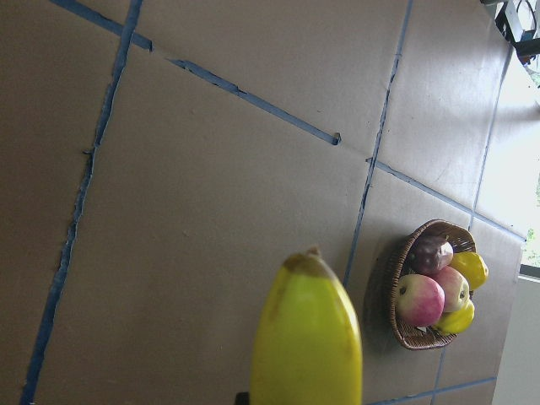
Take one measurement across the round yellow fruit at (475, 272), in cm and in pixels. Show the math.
Physical span ≈ 7.0 cm
Endpoints: (459, 253), (484, 283)
Span in pixels = √((484 - 459)² + (283 - 253)²) = 39 px
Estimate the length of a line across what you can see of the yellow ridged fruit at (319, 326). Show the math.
Physical span ≈ 3.9 cm
Endpoints: (258, 326), (358, 326)
Span in pixels = 358 - 258 = 100 px
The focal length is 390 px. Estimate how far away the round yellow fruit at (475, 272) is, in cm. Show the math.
Depth = focal length · physical span / span in pixels = 390 · 7.0 / 39 = 70.0 cm
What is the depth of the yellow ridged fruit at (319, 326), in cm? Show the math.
Depth = focal length · physical span / span in pixels = 390 · 3.9 / 100 = 15.2 cm
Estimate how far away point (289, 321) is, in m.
0.15
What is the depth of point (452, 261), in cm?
73.5
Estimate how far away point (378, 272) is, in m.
0.65
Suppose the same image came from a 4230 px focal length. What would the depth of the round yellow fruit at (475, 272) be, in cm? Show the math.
Depth = focal length · physical span / span in pixels = 4230 · 7.0 / 39 = 759.2 cm
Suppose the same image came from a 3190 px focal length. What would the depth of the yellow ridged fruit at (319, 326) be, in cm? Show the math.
Depth = focal length · physical span / span in pixels = 3190 · 3.9 / 100 = 124.4 cm
